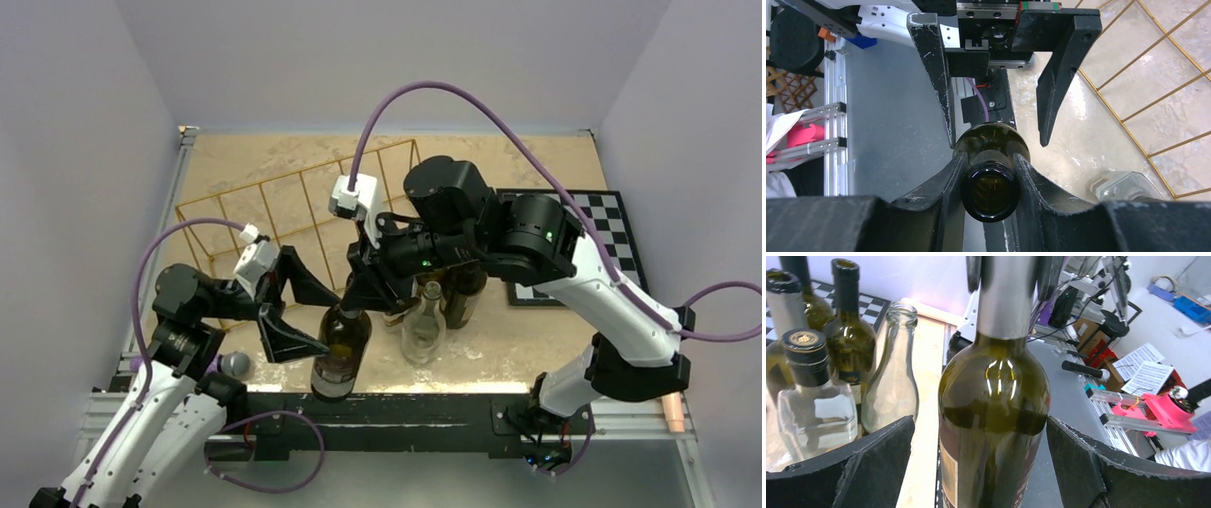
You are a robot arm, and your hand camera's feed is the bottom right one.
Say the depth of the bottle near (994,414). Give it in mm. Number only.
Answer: 114
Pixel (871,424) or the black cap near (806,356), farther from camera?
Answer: pixel (871,424)
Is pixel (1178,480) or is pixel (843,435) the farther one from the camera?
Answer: pixel (843,435)
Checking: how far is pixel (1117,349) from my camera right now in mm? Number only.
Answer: 2560
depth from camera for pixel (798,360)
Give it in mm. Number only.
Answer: 185
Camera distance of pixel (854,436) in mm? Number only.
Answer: 270
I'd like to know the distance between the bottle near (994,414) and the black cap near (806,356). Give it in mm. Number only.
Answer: 176
